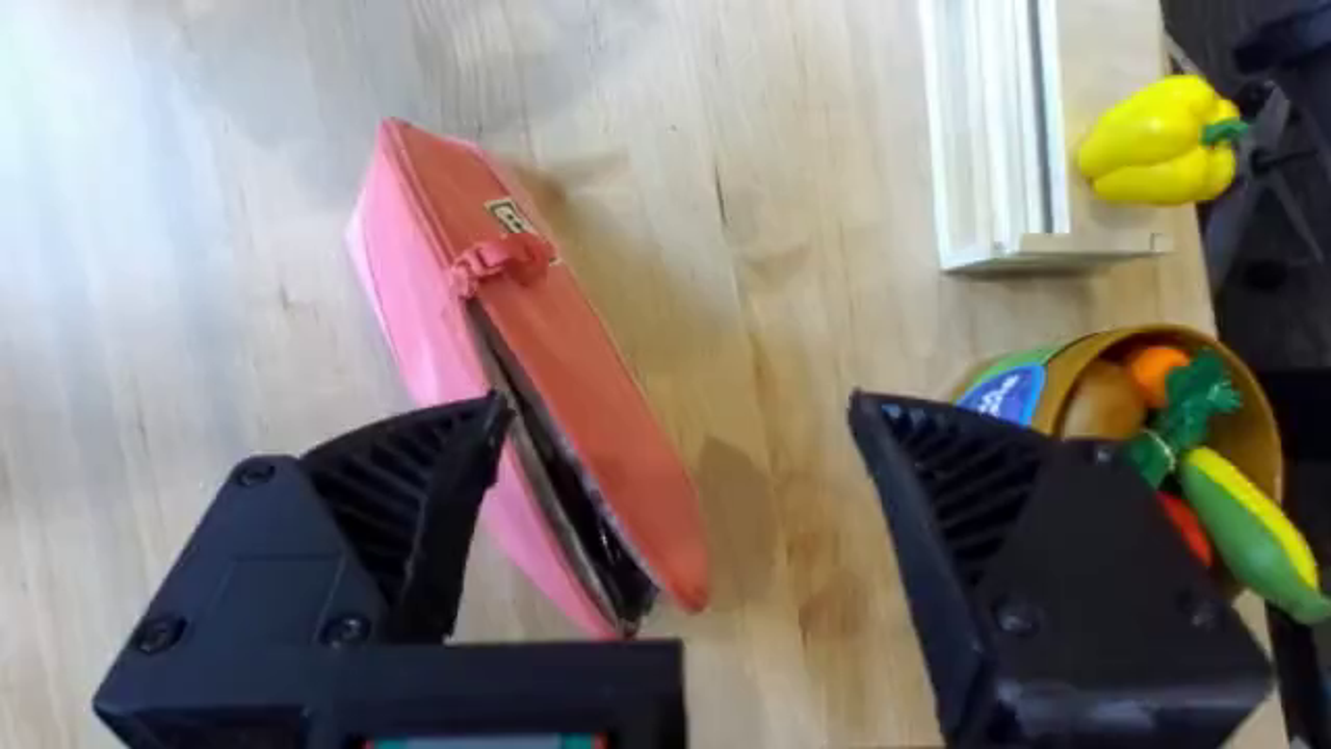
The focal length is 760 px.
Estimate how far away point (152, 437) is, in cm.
32.1
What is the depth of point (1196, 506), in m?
0.36
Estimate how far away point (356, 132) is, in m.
0.35
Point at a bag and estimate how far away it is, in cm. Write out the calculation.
Location: (520, 356)
Opposite edges: (377, 139), (650, 603)
Size in the image = sqrt((650 - 377)**2 + (603 - 139)**2) = 538 px
Real size ~ 20.7 cm
Distance from the camera = focal length * real size / size in the image = 760 * 20.7 / 538 = 29.2 cm
